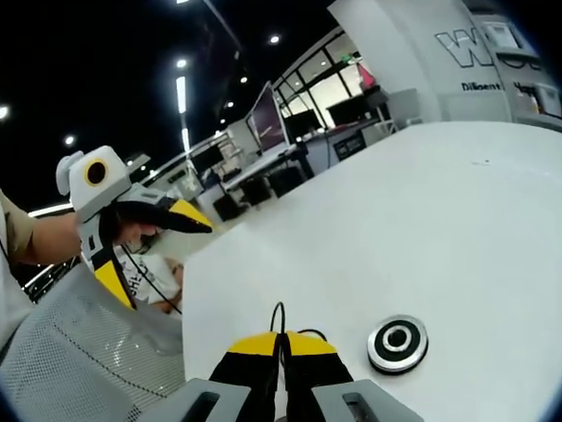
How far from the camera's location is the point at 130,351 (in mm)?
148

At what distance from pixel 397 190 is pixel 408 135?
0.548 metres

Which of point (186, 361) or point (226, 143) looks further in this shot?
point (226, 143)

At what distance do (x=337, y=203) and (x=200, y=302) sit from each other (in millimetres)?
300

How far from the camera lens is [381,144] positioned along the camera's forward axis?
68.2 centimetres

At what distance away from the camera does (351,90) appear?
285.1cm

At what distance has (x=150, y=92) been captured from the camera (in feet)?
7.021

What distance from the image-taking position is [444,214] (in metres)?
0.199

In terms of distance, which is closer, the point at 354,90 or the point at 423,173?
the point at 423,173

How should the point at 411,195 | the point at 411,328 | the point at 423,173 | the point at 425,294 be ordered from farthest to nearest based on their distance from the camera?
the point at 423,173 > the point at 411,195 > the point at 425,294 > the point at 411,328

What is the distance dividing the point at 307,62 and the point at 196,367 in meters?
4.284

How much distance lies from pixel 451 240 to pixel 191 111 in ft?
14.217

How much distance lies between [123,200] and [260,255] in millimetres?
228

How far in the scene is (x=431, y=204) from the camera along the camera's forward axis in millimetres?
231

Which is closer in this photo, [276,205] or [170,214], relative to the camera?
[170,214]

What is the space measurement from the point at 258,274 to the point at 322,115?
4.052m

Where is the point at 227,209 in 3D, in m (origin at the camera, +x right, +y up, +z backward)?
(-0.968, 0.043, -3.581)

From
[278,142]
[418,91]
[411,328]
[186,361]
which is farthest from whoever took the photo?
[418,91]

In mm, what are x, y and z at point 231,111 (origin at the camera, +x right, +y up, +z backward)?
(-1198, 2458, -4433)

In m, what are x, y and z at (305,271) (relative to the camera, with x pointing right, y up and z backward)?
(0.031, -0.074, -0.239)

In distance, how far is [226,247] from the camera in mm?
440

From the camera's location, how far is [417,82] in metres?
1.445

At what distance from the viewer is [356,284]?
181 mm
